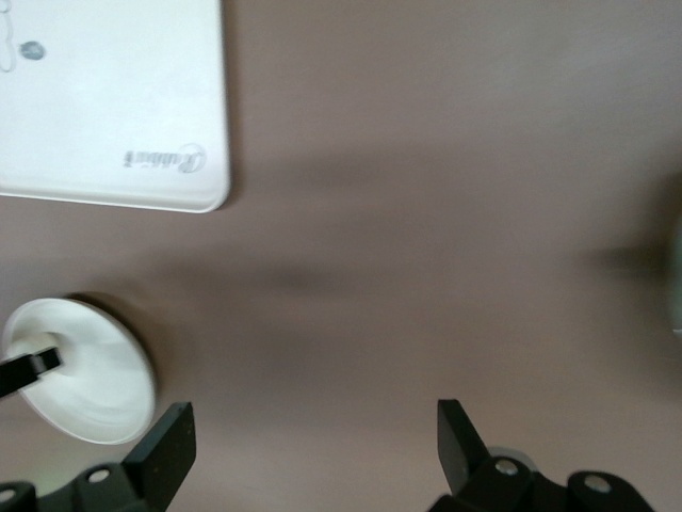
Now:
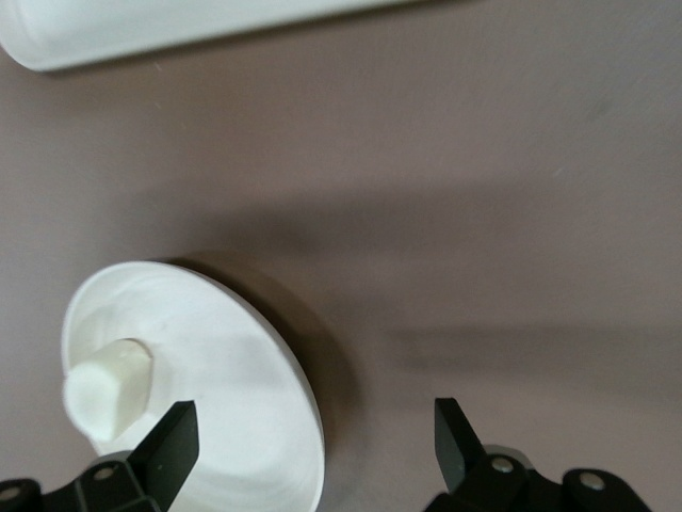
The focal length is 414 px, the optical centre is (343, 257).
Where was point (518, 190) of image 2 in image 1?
[229, 280]
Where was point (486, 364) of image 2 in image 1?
[225, 348]
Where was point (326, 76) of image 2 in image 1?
[152, 223]
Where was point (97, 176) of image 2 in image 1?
[33, 245]
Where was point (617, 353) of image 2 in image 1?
[269, 345]
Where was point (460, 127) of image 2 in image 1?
[206, 253]
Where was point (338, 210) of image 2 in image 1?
[160, 279]
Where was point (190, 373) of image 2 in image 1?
[88, 352]
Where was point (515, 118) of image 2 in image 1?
[225, 254]
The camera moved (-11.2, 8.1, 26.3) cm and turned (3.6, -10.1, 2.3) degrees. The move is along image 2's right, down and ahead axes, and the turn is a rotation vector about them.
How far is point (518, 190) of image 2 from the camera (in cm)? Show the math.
Match in image 1: (229, 280)
Lens distortion: small
Without the rotation = (229, 280) rotated by (-3.6, 10.1, -2.3) degrees = (306, 308)
Parallax in x = 306 - 518 = -212 px
Pixels from centre = 306 - 343 = -37 px
Depth = (focal length * move right - pixels from centre * move ahead) / parallax = (414 * (-11.2) - (-37) * 26.3) / (-212) = (-4636.8 - (-973.1)) / (-212) = -3663.7 / (-212) = 17.3 cm
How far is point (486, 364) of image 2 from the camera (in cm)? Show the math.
Match in image 1: (225, 348)
Lens distortion: small
Without the rotation = (225, 348) rotated by (-3.6, 10.1, -2.3) degrees = (304, 375)
Parallax in x = 304 - 486 = -182 px
Pixels from centre = 304 - 343 = -39 px
Depth = (focal length * move right - pixels from centre * move ahead) / parallax = (414 * (-11.2) - (-39) * 26.3) / (-182) = (-4636.8 - (-1025.7)) / (-182) = -3611.1 / (-182) = 19.8 cm
